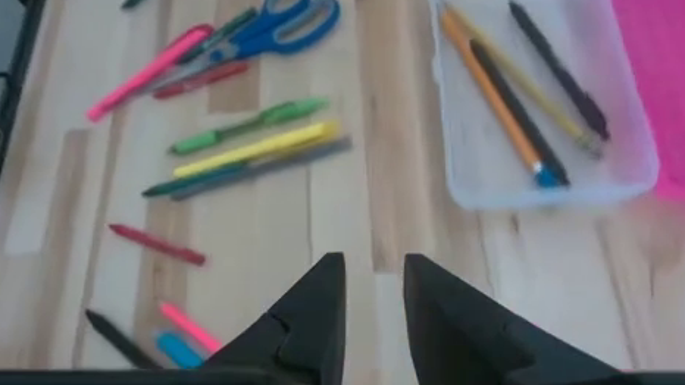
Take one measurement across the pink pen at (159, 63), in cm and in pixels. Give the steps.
Physical size ~ 13.6 cm
Edges: (90, 120), (207, 24)
Size in pixels = sqrt((207 - 90)**2 + (120 - 24)**2) = 151 px
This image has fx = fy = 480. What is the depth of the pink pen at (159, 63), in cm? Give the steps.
Depth = focal length * physical size / size in pixels = 480 * 13.6 / 151 = 43.2 cm
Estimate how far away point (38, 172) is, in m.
0.41
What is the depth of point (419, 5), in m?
0.43
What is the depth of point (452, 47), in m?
0.40
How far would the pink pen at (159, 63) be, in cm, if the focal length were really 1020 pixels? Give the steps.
Depth = focal length * physical size / size in pixels = 1020 * 13.6 / 151 = 91.9 cm
